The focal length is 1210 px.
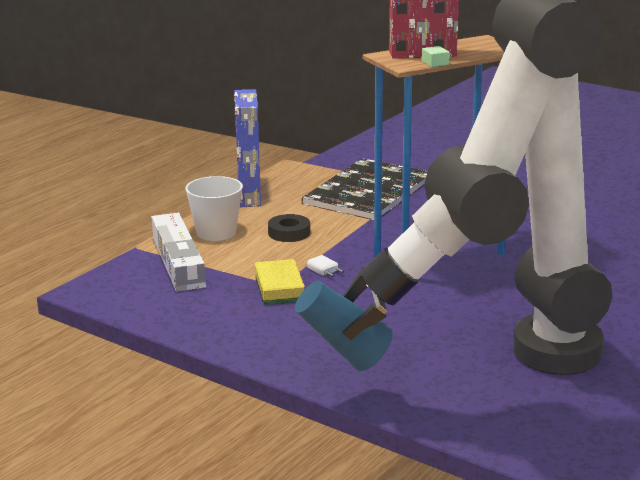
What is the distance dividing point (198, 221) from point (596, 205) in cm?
66.7

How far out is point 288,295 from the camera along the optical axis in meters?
1.725

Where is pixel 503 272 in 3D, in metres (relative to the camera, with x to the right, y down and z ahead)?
(0.274, 0.048, 1.812)

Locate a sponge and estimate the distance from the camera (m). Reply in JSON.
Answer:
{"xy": [278, 281], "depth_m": 1.738}

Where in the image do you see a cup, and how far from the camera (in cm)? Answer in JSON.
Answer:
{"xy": [215, 206], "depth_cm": 188.9}

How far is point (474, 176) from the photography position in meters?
1.354

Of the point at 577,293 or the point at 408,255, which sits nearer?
the point at 408,255

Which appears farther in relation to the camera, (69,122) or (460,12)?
(69,122)

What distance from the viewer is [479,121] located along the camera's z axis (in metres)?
1.388

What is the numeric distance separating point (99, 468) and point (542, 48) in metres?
1.921

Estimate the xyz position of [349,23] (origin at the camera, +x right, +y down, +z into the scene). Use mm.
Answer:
(111, -811, 4553)

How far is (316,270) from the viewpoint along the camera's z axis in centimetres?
181.1

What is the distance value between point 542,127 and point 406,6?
354mm

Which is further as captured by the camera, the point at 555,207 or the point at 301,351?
the point at 301,351

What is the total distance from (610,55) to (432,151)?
200.8 cm

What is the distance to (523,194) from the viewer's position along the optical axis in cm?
137.1

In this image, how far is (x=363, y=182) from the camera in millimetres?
2107

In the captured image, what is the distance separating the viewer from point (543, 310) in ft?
4.997

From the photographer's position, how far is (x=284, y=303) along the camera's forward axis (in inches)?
68.12
